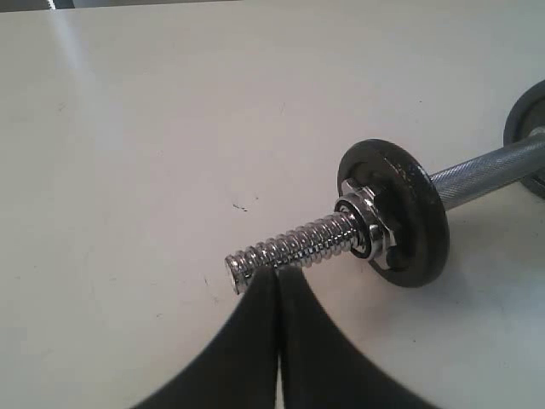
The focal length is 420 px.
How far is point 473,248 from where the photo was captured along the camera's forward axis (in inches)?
10.55

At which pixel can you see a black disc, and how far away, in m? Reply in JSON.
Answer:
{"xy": [418, 210], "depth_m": 0.195}

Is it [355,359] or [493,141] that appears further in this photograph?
[493,141]

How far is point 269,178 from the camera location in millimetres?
324

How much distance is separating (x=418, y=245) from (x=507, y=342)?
0.246ft

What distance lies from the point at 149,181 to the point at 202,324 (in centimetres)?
13.5

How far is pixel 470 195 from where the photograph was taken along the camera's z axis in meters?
0.239

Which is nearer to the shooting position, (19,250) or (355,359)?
(355,359)

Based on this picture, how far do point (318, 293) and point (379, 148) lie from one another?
0.296 feet

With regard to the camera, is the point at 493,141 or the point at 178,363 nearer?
the point at 178,363

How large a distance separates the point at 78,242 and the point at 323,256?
0.166 metres

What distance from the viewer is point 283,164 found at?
338 mm

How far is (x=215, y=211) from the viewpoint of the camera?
0.970 ft

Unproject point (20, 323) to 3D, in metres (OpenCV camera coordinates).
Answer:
(-0.137, 0.075, 0.231)

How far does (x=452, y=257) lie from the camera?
0.861 ft

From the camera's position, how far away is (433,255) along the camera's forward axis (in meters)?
0.197

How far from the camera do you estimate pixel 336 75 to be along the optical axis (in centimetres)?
45.7

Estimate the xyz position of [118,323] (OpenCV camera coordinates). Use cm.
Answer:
(-8.3, 7.5, 22.9)
